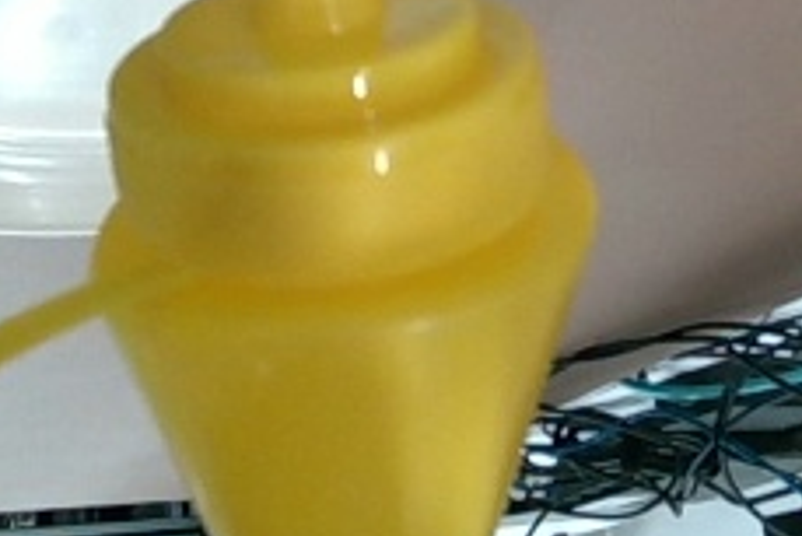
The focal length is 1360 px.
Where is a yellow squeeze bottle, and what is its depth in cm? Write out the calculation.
Position in the image: (341, 250)
Edge pixels: (96, 273), (544, 373)
Size in the image = √((544 − 96)² + (373 − 273)²) = 459 px
Real size ≈ 3.8 cm
Distance from the camera = focal length × real size ÷ size in the image = 1360 × 3.8 ÷ 459 = 11.3 cm
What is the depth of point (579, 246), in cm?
12.0
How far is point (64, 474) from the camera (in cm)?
101.5
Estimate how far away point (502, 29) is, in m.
0.115
